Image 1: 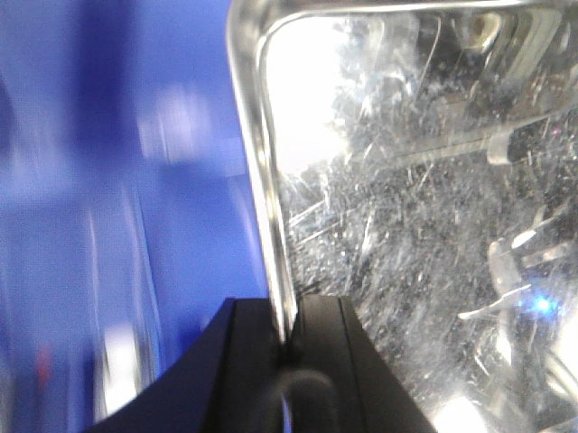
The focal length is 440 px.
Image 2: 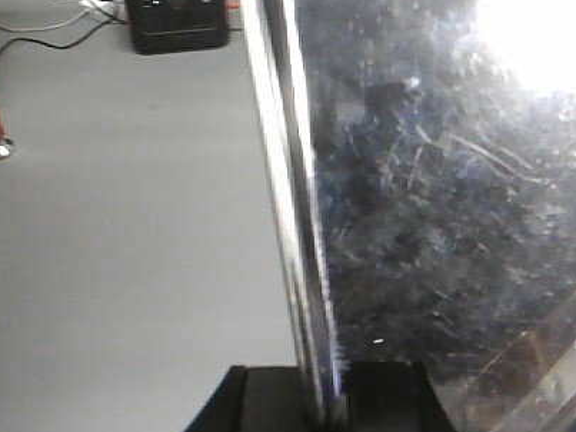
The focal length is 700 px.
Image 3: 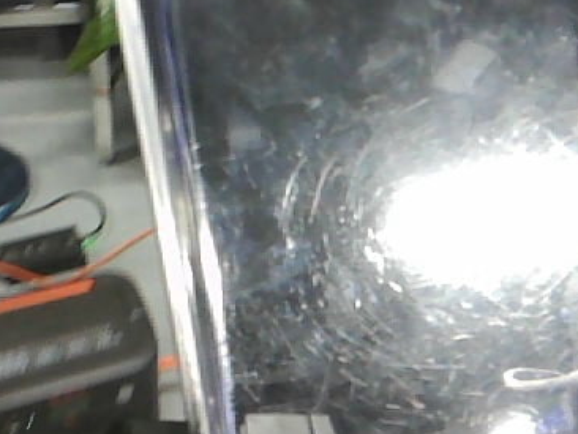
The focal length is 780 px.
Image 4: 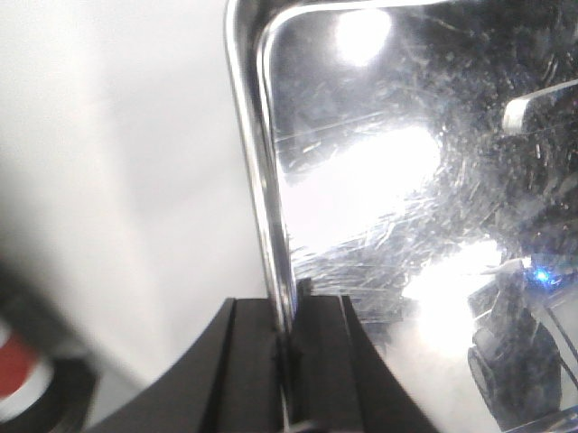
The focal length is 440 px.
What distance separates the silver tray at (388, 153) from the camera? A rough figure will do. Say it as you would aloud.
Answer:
one hundred sixty-two millimetres
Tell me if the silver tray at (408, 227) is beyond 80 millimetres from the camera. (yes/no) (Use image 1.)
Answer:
yes
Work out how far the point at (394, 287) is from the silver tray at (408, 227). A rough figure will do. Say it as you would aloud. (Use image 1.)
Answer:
twenty-four millimetres
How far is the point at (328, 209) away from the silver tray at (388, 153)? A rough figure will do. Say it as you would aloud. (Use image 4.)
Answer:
thirty millimetres
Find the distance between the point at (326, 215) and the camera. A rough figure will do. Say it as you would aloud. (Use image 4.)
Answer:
one hundred sixty-two millimetres
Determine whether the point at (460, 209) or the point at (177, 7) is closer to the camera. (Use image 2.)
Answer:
the point at (460, 209)
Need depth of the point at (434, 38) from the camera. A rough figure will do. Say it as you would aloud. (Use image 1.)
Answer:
one hundred sixty-two millimetres
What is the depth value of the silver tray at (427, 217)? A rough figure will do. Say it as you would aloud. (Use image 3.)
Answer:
one hundred eighty-one millimetres
